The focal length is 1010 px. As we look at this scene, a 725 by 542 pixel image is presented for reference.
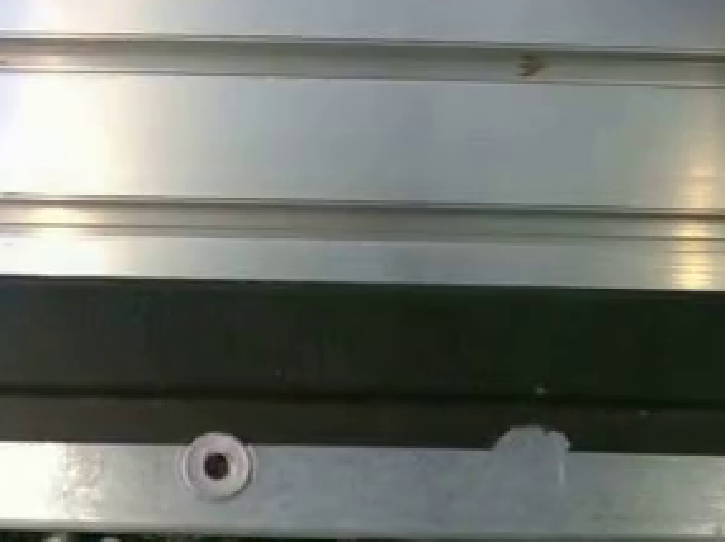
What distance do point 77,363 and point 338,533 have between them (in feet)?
0.074

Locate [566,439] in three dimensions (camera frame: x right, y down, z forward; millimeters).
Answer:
(15, 12, 73)

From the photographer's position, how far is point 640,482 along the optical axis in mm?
73

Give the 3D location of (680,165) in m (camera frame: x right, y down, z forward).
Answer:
(0.080, -0.026, 0.262)

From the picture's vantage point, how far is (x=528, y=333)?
7.3cm

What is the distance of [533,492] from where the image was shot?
0.239ft

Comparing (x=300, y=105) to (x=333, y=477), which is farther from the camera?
(x=300, y=105)

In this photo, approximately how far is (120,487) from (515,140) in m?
0.203

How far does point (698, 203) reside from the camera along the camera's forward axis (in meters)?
0.262

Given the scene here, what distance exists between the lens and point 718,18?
0.265 m

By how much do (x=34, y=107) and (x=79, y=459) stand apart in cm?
19.7

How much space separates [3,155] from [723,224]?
0.181 meters

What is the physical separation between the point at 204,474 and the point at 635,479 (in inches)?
1.23

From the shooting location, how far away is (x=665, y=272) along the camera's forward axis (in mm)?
260

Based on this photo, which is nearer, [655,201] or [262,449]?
[262,449]

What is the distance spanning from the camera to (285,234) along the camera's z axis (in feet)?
0.832

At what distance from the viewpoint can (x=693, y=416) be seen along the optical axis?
2.91 inches

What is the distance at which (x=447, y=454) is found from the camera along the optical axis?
0.073 metres

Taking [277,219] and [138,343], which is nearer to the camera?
[138,343]

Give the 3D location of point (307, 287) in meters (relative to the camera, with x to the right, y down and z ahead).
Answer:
(-0.004, 0.001, 0.073)
